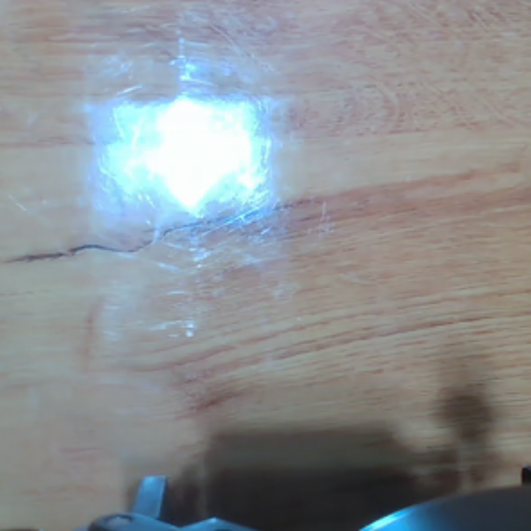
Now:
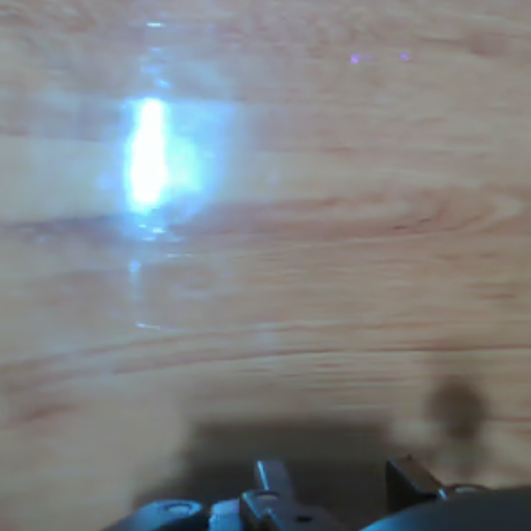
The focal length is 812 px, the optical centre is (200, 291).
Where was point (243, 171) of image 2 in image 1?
[381, 155]
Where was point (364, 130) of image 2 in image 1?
[493, 104]
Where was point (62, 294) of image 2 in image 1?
[219, 288]
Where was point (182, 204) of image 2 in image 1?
[324, 192]
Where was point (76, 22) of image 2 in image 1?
[210, 32]
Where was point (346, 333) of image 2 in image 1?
[494, 300]
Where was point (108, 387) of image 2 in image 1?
[272, 372]
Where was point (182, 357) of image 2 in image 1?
[339, 337]
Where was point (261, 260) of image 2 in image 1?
[406, 237]
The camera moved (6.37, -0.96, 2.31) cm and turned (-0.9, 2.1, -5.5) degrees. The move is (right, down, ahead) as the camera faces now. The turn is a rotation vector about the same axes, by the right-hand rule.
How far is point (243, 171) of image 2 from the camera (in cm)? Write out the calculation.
Same point in image 1: (381, 155)
Lens distortion: small
Without the rotation = (381, 155) rotated by (0.9, -2.1, 5.5) degrees = (363, 159)
Disparity in x = 363 − 243 = 120 px
Pixels from centre = 363 − 200 = 163 px
Depth = (focal length × move right − pixels from centre × move ahead) / disparity = (812 × 6.37 − 163 × 2.31) / 120 = (5172.44 − 376.53) / 120 = 4795.91 / 120 = 40.0 cm
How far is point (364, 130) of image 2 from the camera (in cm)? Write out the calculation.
Same point in image 1: (493, 104)
Lens distortion: small
Without the rotation = (493, 104) rotated by (0.9, -2.1, 5.5) degrees = (478, 120)
Disparity in x = 478 − 364 = 114 px
Pixels from centre = 478 − 200 = 278 px
Depth = (focal length × move right − pixels from centre × move ahead) / disparity = (812 × 6.37 − 278 × 2.31) / 114 = (5172.44 − 642.18) / 114 = 4530.26 / 114 = 39.7 cm
